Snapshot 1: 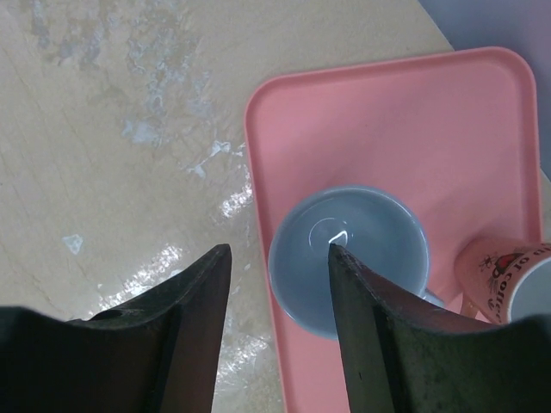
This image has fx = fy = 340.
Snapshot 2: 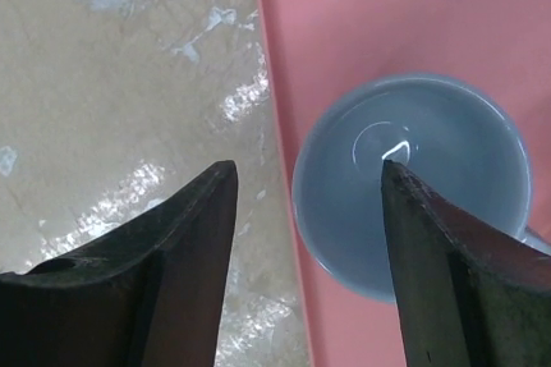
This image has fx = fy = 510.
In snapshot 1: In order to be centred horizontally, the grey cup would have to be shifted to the left.
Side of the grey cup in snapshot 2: right.
